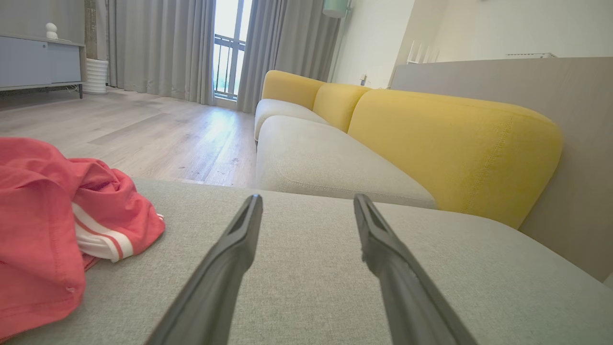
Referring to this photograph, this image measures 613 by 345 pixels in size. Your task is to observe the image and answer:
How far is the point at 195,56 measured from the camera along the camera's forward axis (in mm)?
3107

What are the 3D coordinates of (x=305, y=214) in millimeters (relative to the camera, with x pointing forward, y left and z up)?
(378, 2, -51)

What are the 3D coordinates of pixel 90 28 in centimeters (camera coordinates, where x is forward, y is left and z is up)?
(223.8, 219.7, 157.6)

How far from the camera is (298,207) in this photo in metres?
0.400

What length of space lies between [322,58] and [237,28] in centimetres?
125.6

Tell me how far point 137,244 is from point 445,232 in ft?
1.553

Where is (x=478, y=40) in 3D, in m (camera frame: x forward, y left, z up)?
(1.395, -1.064, 0.887)

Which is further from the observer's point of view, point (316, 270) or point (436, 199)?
point (436, 199)

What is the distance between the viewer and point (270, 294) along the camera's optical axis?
223mm

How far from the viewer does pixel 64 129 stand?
140.2 centimetres

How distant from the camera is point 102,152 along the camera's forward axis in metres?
1.239

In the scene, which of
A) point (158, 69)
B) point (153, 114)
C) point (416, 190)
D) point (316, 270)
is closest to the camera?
point (316, 270)

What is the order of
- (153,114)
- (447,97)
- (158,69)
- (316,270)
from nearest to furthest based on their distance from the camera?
1. (316,270)
2. (447,97)
3. (153,114)
4. (158,69)

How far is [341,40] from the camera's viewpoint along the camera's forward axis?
122.36 inches

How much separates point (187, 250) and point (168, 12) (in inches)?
149.84

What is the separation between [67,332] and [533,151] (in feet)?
3.341

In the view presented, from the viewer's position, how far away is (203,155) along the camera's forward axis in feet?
5.088

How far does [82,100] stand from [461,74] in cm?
304.3

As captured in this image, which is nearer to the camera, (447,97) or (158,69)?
(447,97)

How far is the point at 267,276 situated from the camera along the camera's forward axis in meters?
0.242

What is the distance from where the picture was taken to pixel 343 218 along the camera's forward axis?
392 mm

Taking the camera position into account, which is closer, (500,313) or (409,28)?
(500,313)

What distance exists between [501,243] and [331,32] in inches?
143.24
